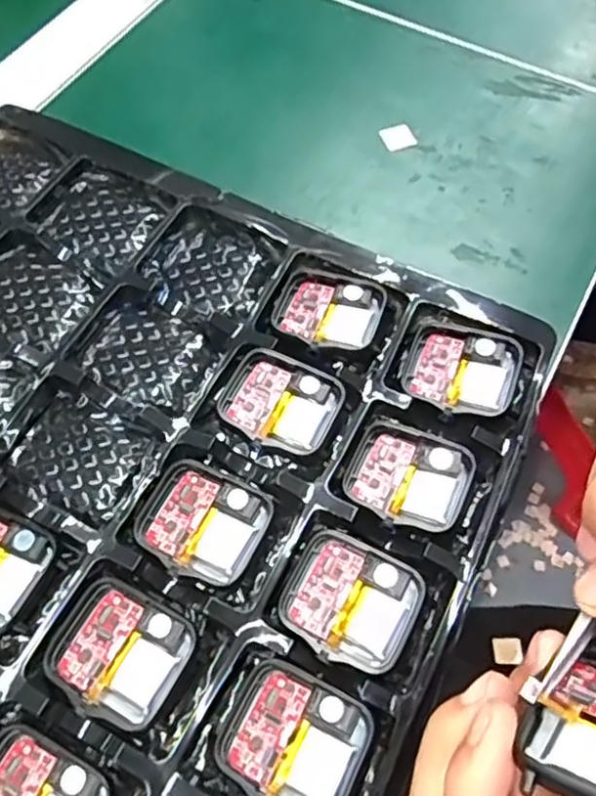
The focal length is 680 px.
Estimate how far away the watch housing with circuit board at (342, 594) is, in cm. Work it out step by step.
Edges: (289, 577), (408, 636)
Physical span ≈ 4.3 cm
Apparent span = √((408 - 289)² + (636 - 577)²) = 133 px
Depth = focal length · physical span / apparent span = 680 · 4.3 / 133 = 22.0 cm
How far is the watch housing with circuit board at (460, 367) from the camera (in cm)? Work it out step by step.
Edges: (400, 370), (519, 370)
Physical span ≈ 4.7 cm
Apparent span = 519 - 400 = 119 px
Depth = focal length · physical span / apparent span = 680 · 4.7 / 119 = 26.9 cm
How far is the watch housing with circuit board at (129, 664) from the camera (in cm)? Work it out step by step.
Edges: (158, 603), (85, 714)
Physical span ≈ 4.2 cm
Apparent span = √((158 - 85)² + (714 - 603)²) = 133 px
Depth = focal length · physical span / apparent span = 680 · 4.2 / 133 = 21.5 cm
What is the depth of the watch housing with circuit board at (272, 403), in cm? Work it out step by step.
Edges: (228, 382), (331, 427)
Physical span ≈ 4.2 cm
Apparent span = √((331 - 228)² + (427 - 382)²) = 112 px
Depth = focal length · physical span / apparent span = 680 · 4.2 / 112 = 25.5 cm
